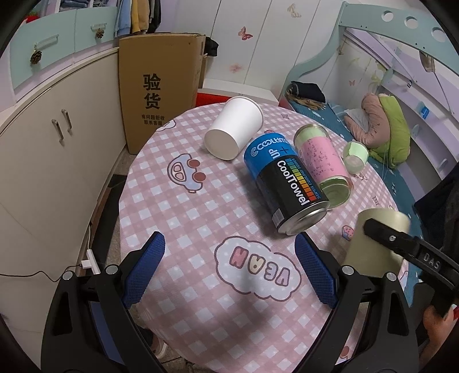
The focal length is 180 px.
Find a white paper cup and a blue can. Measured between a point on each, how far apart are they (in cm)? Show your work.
White paper cup: pixel (239, 119), depth ≈ 23.3 cm
Blue can: pixel (297, 203), depth ≈ 15.5 cm
Offset across the image ≈ 11.8 cm
Depth offset = 23.3 − 15.5 = 7.8 cm
Straight-line distance = √(offset across the image² + depth offset²) = √(11.8² + 7.8²) = 14.1 cm
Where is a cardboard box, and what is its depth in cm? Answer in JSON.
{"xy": [160, 66], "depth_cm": 70.6}
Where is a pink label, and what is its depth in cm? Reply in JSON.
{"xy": [318, 153], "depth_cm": 22.5}
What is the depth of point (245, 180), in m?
0.24
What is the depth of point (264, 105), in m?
0.43
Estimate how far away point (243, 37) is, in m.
1.11
